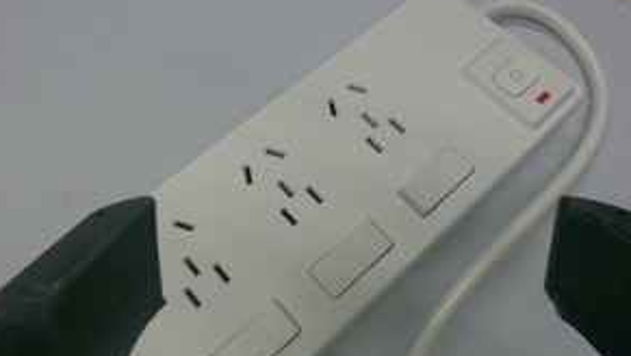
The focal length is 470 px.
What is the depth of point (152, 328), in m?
0.158
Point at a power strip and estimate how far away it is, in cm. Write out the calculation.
Position in the image: (317, 200)
Edges: (230, 133), (381, 294)
Size in pixels = √((381 - 230)² + (294 - 133)²) = 221 px
Actual size ≈ 8.5 cm
Distance = focal length · actual size / size in pixels = 470 · 8.5 / 221 = 18.1 cm
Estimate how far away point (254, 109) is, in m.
0.220
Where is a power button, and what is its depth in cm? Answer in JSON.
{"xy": [519, 74], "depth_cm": 19.0}
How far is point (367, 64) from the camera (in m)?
0.198
